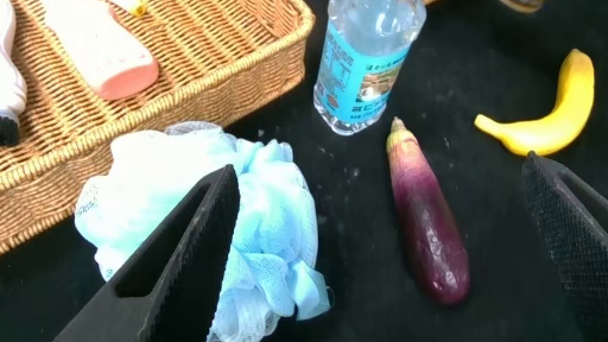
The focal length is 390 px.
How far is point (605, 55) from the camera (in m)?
0.48
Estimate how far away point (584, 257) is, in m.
0.09
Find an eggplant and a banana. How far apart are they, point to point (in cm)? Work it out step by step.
Eggplant: at (439, 263), depth ≈ 28.3 cm
Banana: at (544, 134), depth ≈ 37.0 cm
Difference in the image plane ≈ 16.2 cm
Depth difference = 37.0 - 28.3 = 8.7 cm
Distance = √(difference in the image plane² + depth difference²) = √(16.2² + 8.7²) = 18.4 cm
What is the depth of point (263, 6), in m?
0.36
